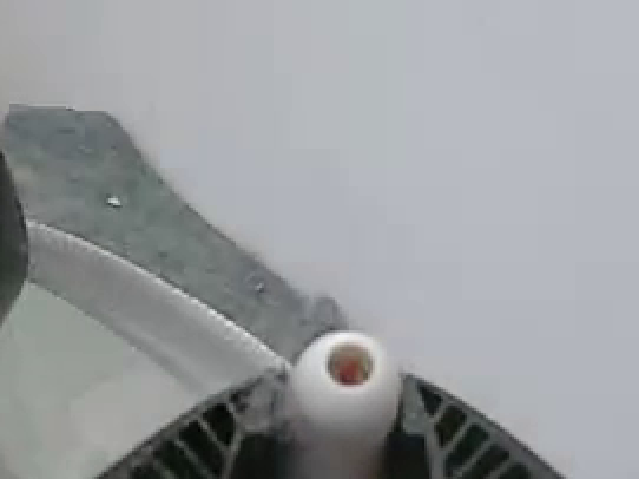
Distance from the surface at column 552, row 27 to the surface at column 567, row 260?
11.0 centimeters
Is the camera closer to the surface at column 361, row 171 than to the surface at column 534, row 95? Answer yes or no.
No
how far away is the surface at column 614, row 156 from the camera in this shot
46.4 centimeters
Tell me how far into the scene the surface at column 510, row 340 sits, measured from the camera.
53.6 centimeters
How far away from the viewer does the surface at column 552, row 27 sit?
47.1 centimeters
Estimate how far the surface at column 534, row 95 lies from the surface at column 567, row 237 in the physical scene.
6.9 centimeters
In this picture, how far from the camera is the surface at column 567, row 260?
49.8 centimeters
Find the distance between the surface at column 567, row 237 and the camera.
49.3 centimeters
